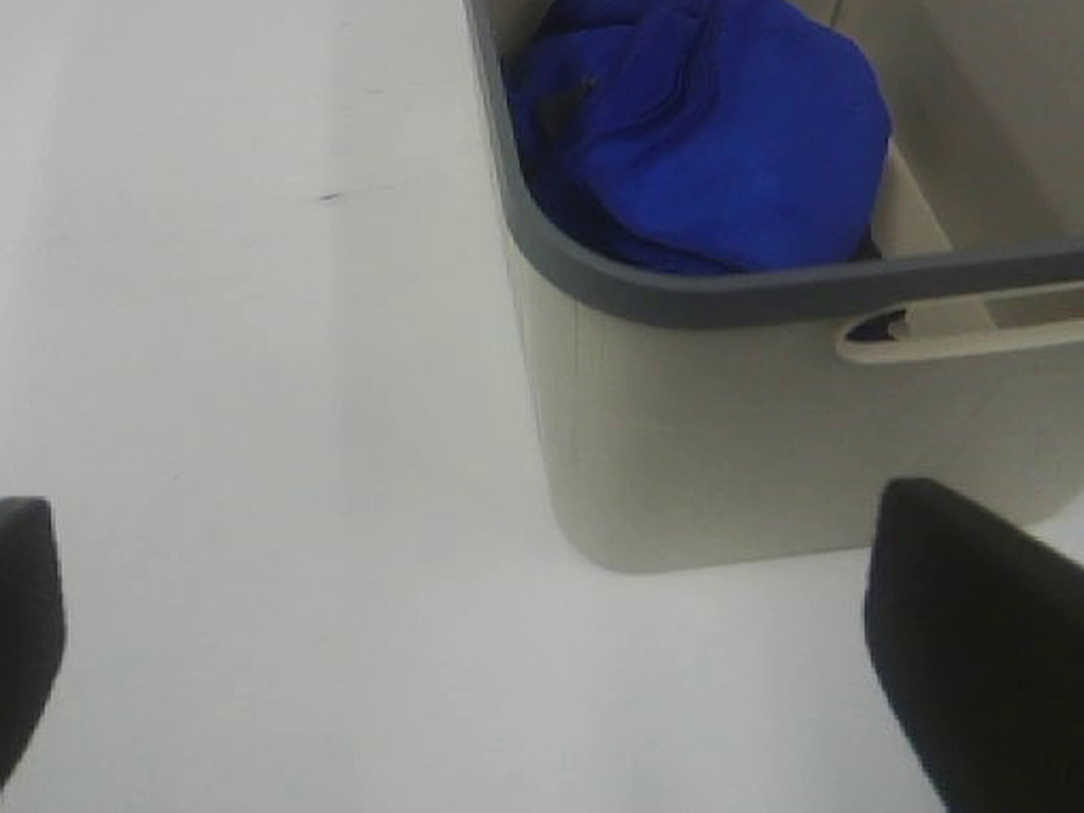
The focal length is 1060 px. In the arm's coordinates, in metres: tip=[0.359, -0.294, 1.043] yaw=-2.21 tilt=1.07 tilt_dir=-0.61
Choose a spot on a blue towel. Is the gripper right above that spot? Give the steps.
Blue towel: at (712, 113)
Where the gripper would land: below the image
Error right in the image ≈ 0.113 m
Error up in the image ≈ 0.317 m
Image right, in the arm's axes = (cos(yaw), sin(yaw)) = (cos(-2.21), sin(-2.21)) = (-0.597, -0.803)
Image up, in the arm's axes = (-sin(yaw), cos(yaw)) = (0.803, -0.597)
Move = error right × image right + error up × image up = 0.113 × (-0.597, -0.803) + 0.317 × (0.803, -0.597) = (0.187, -0.280) m
Target = tip + move = (0.359, -0.294) + (0.187, -0.280) = (0.546, -0.574) m
Length of the move = √(0.187² + (-0.280)²) = 0.337 m
Lined up (within 0.02 m)? 0.337 ≥ 0.02, so no
